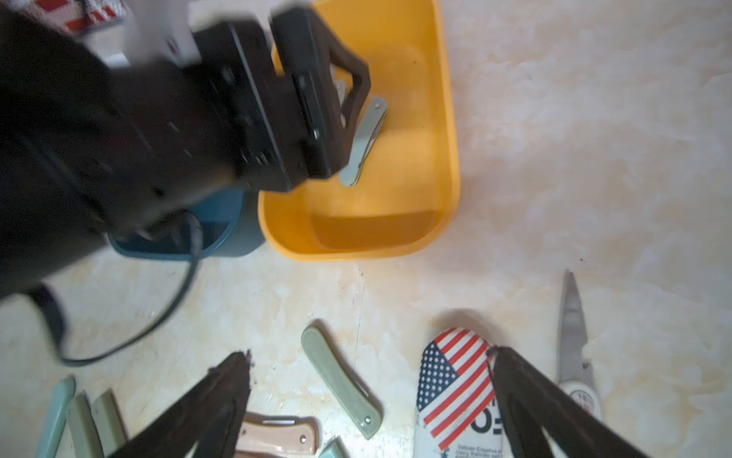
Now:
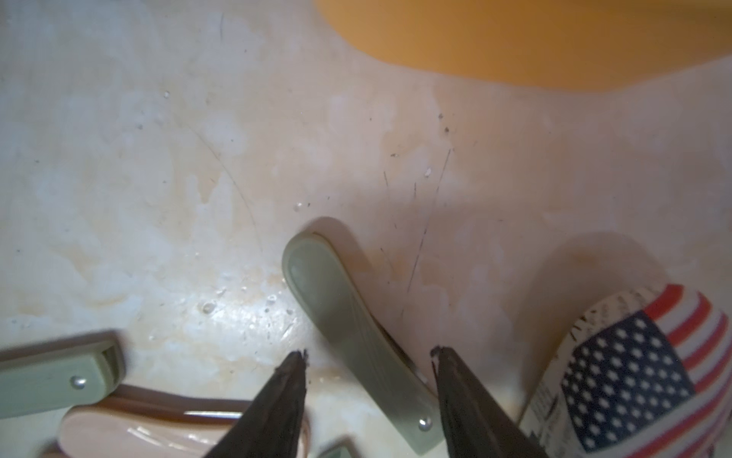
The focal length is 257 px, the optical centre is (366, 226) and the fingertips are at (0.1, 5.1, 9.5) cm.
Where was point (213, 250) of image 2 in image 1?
[277, 339]
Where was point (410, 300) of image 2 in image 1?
[357, 353]
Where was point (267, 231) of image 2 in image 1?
[297, 328]
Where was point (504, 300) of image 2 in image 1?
[401, 349]
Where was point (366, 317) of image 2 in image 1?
[335, 363]
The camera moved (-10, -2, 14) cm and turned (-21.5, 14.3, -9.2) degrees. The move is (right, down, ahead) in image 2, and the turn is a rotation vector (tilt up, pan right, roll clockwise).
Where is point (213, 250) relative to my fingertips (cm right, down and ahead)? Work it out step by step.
Same point in image 1: (277, 339)
Lens distortion: small, but non-square pixels can throw off triangulation
Depth by eye ≈ 10.7 cm
Right of the camera = (x − centre x) × depth ÷ focal length = (213 − 366) × 10.7 ÷ 257 = -6.4 cm
Down from the camera = (y − centre y) × depth ÷ focal length = (250 − 226) × 10.7 ÷ 257 = 1.0 cm
From the fingertips = (right, down, depth) − fingertips = (-6.4, 1.0, 10.7) − (0.1, 5.1, 9.5) = (-6.5, -4.1, 1.2) cm
Would the fingertips close on that exact spot? no
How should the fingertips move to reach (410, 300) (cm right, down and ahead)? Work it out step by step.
Same point in image 1: (357, 353)
Lens distortion: small
Corrected for the turn = (357, 353) rotated by (21.5, -14.3, 9.2) degrees = (283, 243)
Shift in x = 283 − 410 = -127 px
Pixels from centre = 283 − 366 = -83 px
Depth = (focal length × move right − pixels from centre × move ahead) ÷ shift = (257 × (-10) − (-83) × 14) ÷ (-127) = (-2570 − (-1162)) ÷ (-127) = -1408 ÷ (-127) = 11.1 cm
Right of the camera ≈ 1.9 cm
Down from the camera ≈ 3.0 cm
From the fingertips = (right, down, depth) − fingertips = (1.9, 3.0, 11.1) − (0.1, 5.1, 9.5) = (1.8, -2.1, 1.6) cm
Would the fingertips close on that exact spot? no
